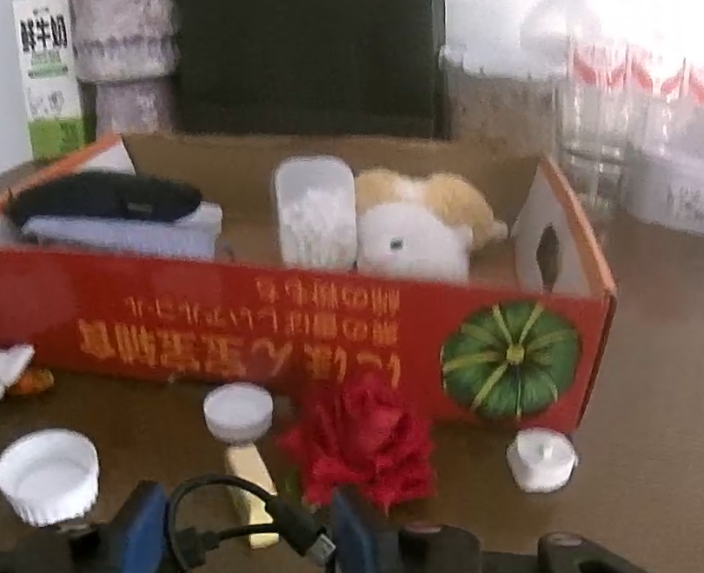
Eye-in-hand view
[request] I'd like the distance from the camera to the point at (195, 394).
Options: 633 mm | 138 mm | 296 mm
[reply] 296 mm
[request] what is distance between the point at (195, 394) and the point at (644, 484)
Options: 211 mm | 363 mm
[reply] 211 mm
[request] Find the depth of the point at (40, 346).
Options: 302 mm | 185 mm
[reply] 302 mm
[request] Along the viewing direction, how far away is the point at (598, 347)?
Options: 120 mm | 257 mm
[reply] 257 mm
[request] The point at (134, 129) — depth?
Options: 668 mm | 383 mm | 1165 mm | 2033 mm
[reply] 668 mm
